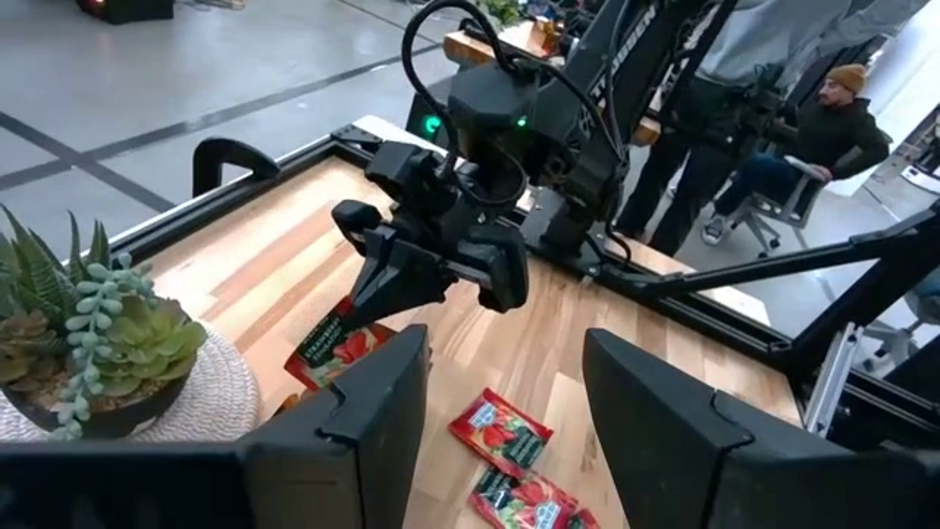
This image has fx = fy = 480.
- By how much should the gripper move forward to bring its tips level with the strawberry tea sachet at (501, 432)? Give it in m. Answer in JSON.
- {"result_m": 0.249}
